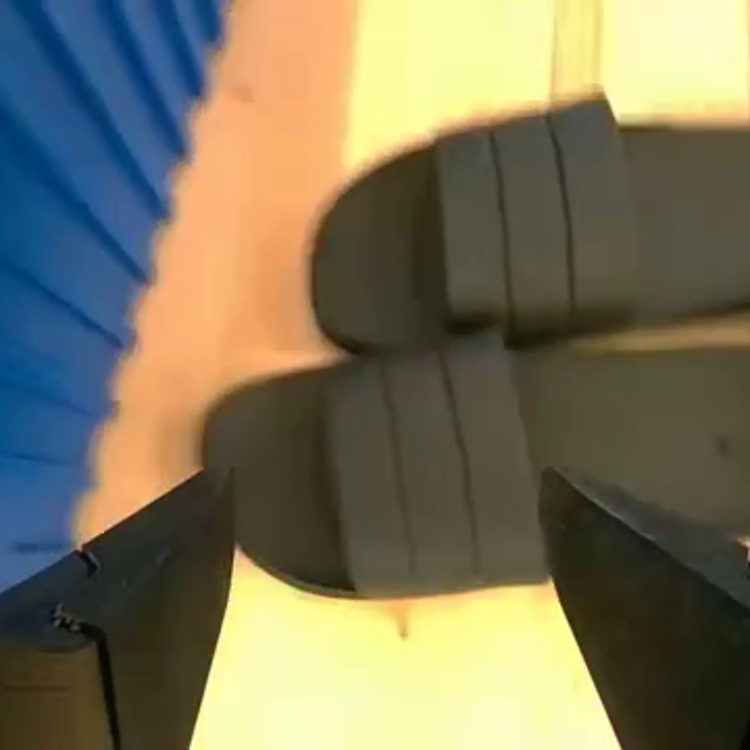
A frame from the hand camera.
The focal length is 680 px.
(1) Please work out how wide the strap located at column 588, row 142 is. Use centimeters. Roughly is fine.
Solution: 2 cm.
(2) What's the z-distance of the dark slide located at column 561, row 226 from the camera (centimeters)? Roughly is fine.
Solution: 25 cm.
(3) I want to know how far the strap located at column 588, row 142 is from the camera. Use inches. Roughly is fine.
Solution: 10 in.
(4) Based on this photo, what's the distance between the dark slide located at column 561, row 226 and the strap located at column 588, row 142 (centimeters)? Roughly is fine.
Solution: 3 cm.
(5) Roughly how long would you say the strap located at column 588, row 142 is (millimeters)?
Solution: 82 mm.
